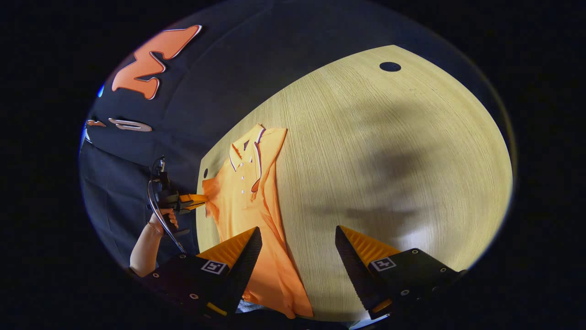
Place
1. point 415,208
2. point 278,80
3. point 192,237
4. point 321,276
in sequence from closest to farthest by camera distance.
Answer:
point 415,208
point 321,276
point 278,80
point 192,237

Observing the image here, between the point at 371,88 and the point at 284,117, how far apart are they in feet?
0.758

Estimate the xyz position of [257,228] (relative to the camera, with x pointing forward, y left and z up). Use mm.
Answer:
(144, 39, -74)

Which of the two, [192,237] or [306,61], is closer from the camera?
[306,61]

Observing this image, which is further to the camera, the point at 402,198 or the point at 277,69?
the point at 277,69

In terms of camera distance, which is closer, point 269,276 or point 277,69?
point 269,276

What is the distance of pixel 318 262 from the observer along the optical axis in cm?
19.4

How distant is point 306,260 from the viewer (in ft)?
0.684

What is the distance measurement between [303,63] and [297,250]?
1.700 ft

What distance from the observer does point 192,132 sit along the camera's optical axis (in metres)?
0.558

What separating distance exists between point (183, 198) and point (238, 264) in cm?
49.8

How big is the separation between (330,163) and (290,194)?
0.098 m

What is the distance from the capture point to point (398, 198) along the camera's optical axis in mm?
157

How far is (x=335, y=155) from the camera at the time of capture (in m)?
0.238

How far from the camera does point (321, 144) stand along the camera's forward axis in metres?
0.263

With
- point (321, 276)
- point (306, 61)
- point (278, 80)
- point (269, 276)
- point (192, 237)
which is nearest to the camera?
point (321, 276)

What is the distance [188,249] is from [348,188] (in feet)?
4.075

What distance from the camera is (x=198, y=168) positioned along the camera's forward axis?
2.582ft

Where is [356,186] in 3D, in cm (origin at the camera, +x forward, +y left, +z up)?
(20.1, -9.3, -2.9)

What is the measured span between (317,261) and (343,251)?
0.406 feet

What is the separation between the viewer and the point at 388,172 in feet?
0.580

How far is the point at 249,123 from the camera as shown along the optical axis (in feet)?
1.559

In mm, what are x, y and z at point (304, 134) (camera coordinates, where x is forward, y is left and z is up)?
(298, -22, 80)
